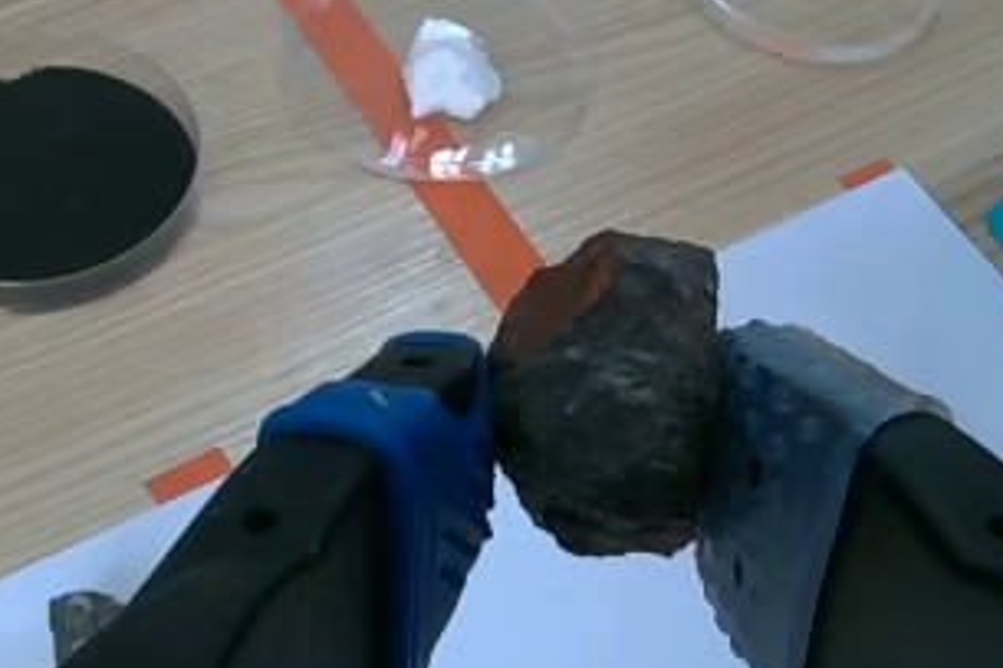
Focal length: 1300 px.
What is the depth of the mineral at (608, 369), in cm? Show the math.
True span ~ 3.4 cm
Edges: (608, 231), (608, 554)
Apparent span = 554 - 231 = 323 px
Distance = focal length * true span / apparent span = 1300 * 3.4 / 323 = 13.7 cm
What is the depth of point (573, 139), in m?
0.377
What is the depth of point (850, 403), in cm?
11.2
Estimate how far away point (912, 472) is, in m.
0.103
